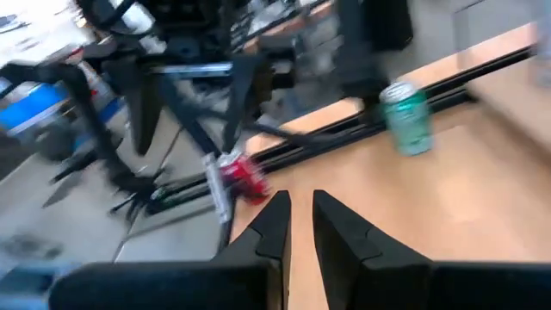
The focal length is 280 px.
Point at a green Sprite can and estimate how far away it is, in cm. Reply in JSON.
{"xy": [402, 98], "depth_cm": 44.1}
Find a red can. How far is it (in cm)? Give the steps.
Position in the image: (239, 170)
Edge pixels: (234, 185), (256, 165)
Span in the image = sqrt((256 - 234)^2 + (185 - 165)^2) = 30 px
Real span ≈ 6.3 cm
Depth = focal length * real span / span in the image = 280 * 6.3 / 30 = 58.8 cm
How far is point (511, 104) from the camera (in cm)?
42.6
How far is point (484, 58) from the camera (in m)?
0.606
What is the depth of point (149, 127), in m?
0.231
